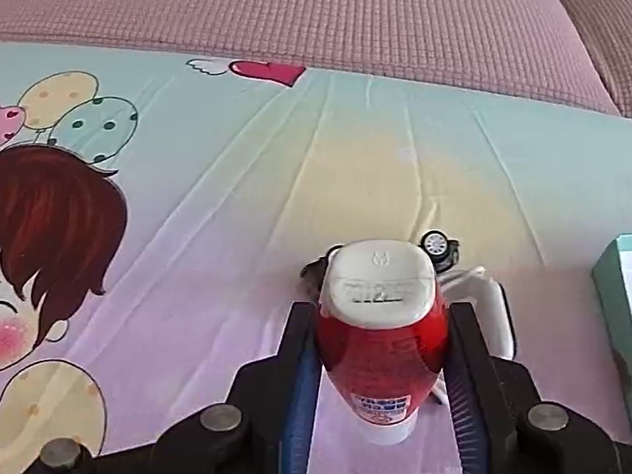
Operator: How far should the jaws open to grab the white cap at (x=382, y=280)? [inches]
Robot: About 1 inch
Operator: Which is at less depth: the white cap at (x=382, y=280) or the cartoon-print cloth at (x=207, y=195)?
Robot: The white cap
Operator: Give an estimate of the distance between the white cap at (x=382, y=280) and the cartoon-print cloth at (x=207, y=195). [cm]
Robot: About 19 centimetres
